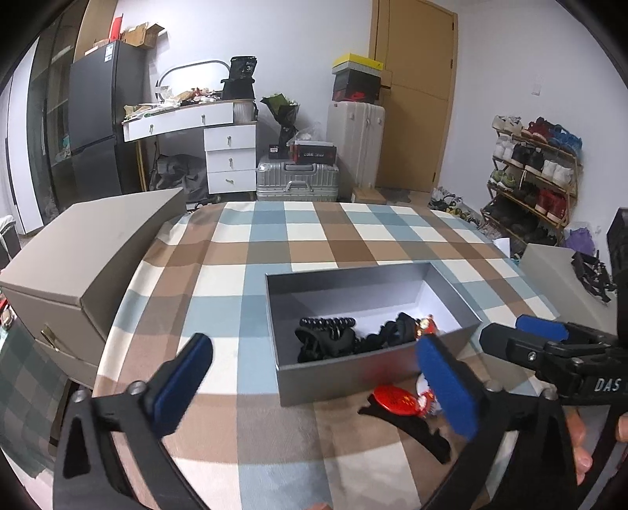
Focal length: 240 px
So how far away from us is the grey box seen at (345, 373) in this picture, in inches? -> 6.2
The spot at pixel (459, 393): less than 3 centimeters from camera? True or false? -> False
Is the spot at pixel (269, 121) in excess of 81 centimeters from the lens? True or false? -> True
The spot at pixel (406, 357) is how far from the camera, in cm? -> 16.7
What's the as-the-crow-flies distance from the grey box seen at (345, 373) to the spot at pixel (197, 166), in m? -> 1.897
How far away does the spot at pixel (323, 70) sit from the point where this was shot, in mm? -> 1409
